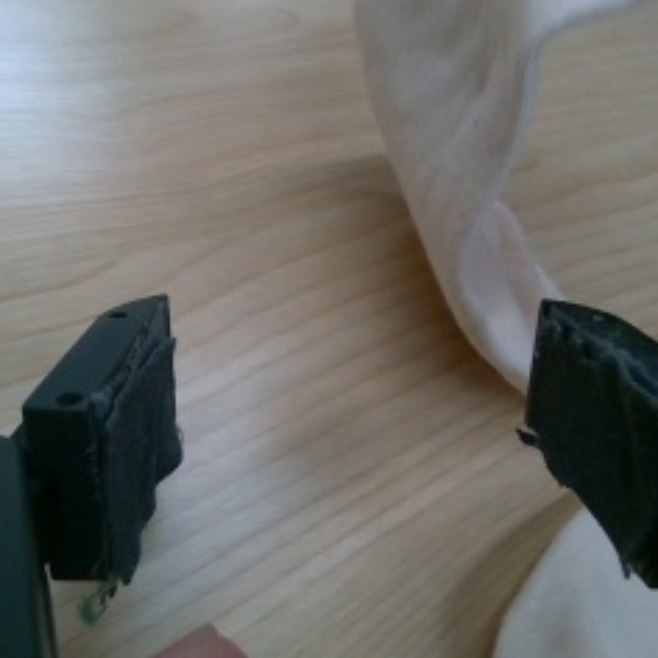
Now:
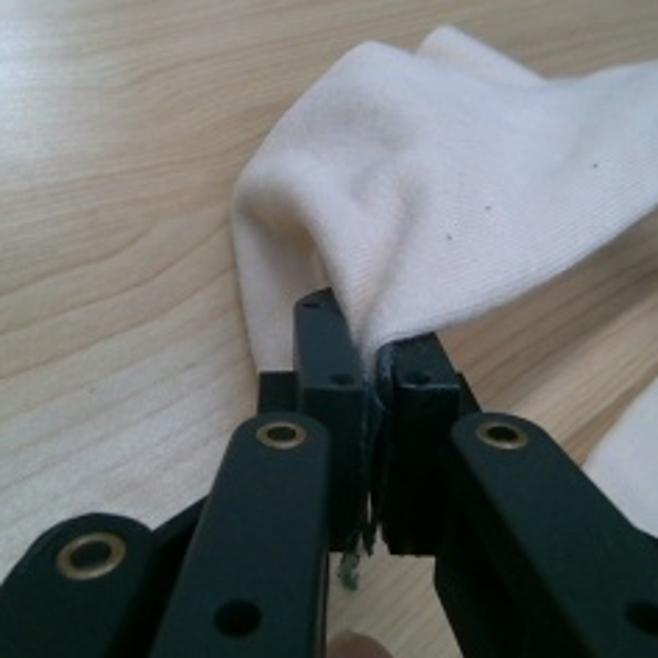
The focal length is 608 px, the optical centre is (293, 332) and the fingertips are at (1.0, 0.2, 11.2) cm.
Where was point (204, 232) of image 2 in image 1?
[174, 268]
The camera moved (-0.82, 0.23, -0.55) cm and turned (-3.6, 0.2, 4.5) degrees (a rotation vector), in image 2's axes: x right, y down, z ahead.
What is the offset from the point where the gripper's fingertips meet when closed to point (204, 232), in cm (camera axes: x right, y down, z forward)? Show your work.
In image 1: (174, 268)
Lens distortion: small
Without the rotation = (174, 268) rotated by (3.6, -0.2, -4.5) degrees = (165, 239)
Disparity in x = 165 - 204 = -39 px
Pixels from centre = 165 - 293 = -128 px
Depth = (focal length · move right - pixels from centre · move ahead) / disparity = (608 · (-0.82) - (-128) · (-0.55)) / (-39) = (-498.56 - 70.4) / (-39) = -568.96 / (-39) = 14.6 cm
Right of the camera = (x - centre x) · depth / focal length = (204 - 293) · 14.6 / 608 = -2.1 cm
Down from the camera = (y - centre y) · depth / focal length = (232 - 332) · 14.6 / 608 = -2.4 cm
Offset = (right, down, depth) - fingertips = (-2.1, -2.4, 14.6) - (1.0, 0.2, 11.2) = (-3.1, -2.6, 3.4) cm
Between the fingers? no
